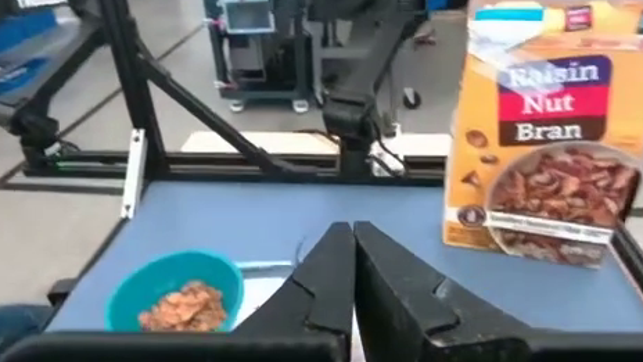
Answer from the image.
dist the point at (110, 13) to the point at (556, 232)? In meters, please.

0.692

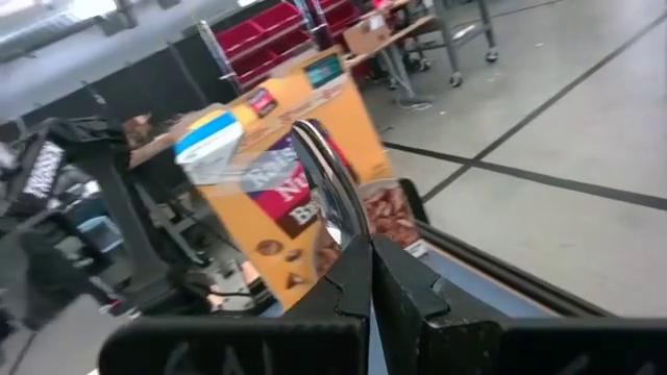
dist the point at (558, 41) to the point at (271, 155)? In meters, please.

3.743

